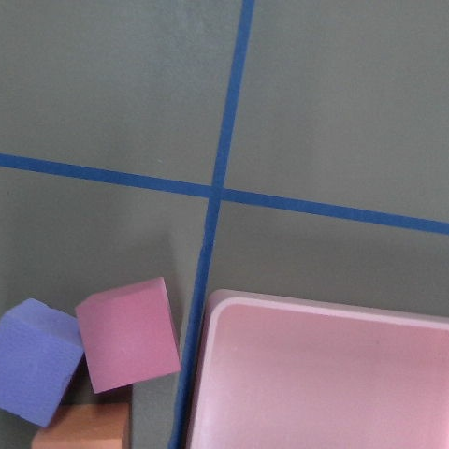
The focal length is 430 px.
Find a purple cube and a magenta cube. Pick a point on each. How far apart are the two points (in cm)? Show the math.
Purple cube: at (27, 367), depth ~ 28.8 cm
Magenta cube: at (124, 322), depth ~ 29.1 cm
Difference across the image ~ 7.1 cm
Depth difference = 29.1 - 28.8 = 0.3 cm
Straight-line distance = sqrt(difference across the image**2 + depth difference**2) = sqrt(7.1**2 + 0.3**2) = 7.1 cm
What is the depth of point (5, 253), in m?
0.345
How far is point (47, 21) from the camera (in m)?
0.347
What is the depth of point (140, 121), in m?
0.350
